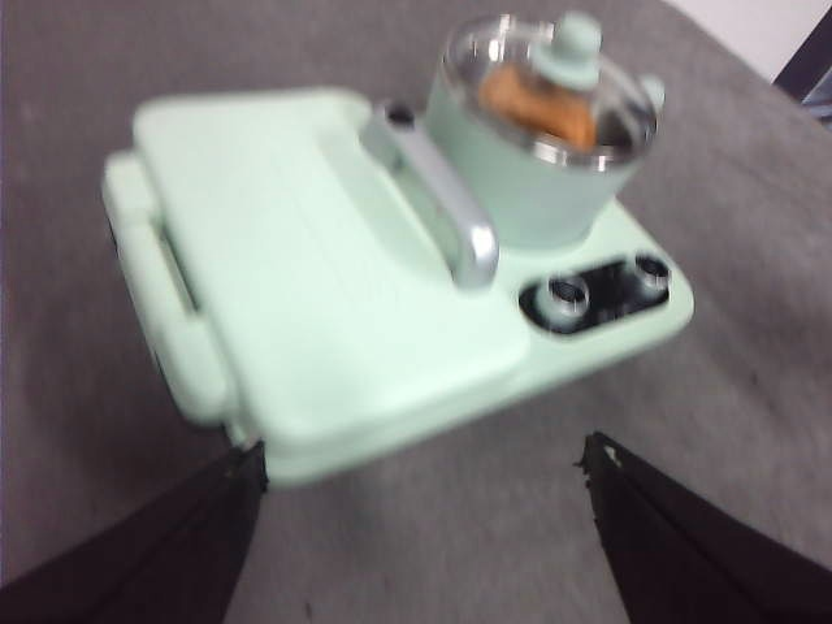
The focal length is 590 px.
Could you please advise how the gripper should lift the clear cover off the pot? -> Grasp the round knob on top and lift it straight up gently, as the clear part may be fragile.
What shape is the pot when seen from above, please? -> Round
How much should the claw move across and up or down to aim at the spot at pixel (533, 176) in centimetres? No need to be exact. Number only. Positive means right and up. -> [+7, +2]
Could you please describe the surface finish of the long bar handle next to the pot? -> It has a smooth, plain silvery-grey finish.
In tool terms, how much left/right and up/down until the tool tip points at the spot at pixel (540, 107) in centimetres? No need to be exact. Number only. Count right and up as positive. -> [+8, +6]
